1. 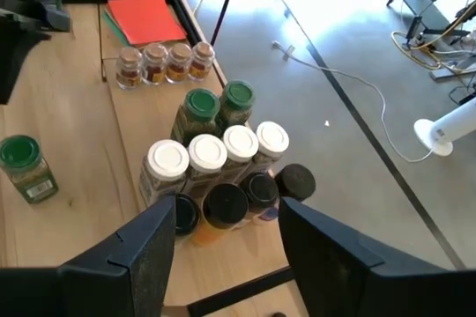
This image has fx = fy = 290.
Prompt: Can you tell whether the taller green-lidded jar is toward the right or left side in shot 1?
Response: Left.

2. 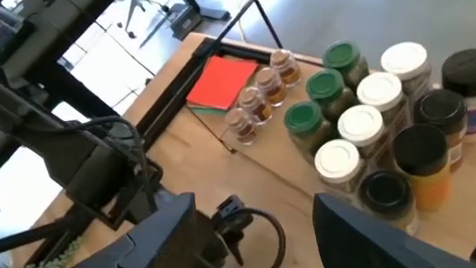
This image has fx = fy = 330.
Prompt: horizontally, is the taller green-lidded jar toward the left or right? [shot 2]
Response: Right.

